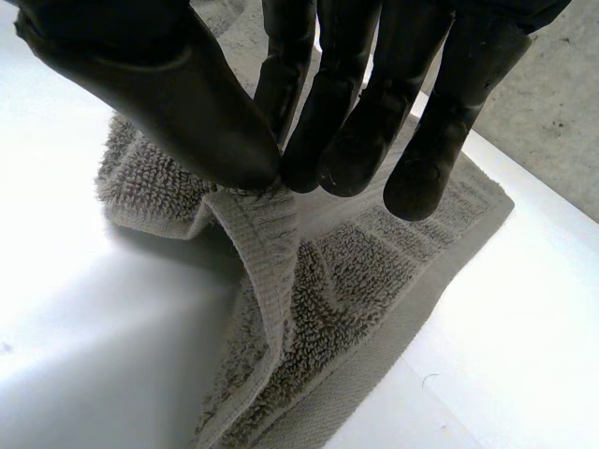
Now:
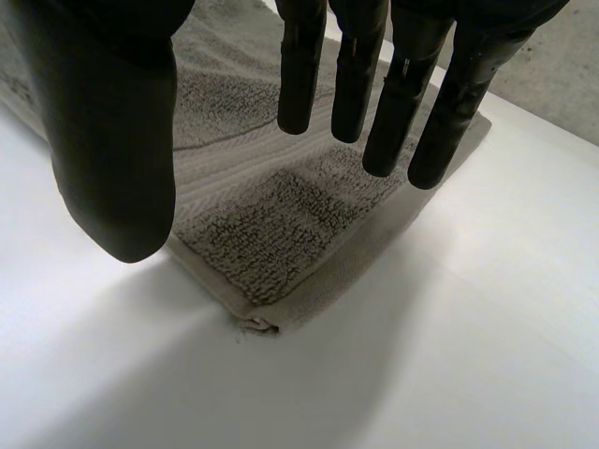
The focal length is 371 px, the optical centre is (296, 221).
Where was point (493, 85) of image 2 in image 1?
[517, 153]
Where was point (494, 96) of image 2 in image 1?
[516, 165]
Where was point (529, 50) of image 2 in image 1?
[560, 125]
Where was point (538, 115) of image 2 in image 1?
[559, 193]
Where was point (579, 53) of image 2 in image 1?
out of view
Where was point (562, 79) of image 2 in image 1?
[589, 162]
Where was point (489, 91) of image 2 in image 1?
[512, 158]
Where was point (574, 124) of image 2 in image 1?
[595, 210]
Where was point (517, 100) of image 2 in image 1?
[539, 173]
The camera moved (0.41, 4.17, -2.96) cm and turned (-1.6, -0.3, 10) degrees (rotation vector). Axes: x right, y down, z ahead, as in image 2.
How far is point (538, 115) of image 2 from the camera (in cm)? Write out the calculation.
Same point in image 1: (559, 193)
Lens distortion: small
With the camera's turn undone = (559, 193) rotated by (1.6, 0.3, -10) degrees = (553, 137)
Parallax in y = 137 - 115 = 22 px
Pixels from centre = 137 - 221 = -84 px
Depth = (focal length * move down - pixels from centre * move ahead) / parallax = (371 * 4.17 - (-84) * (-2.96)) / 22 = (1547.07 - 248.64) / 22 = 1298.43 / 22 = 59.0 cm
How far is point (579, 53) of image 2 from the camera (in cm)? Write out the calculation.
Same point in image 1: out of view, so can't triangulate
Depth ≈ 53.3 cm
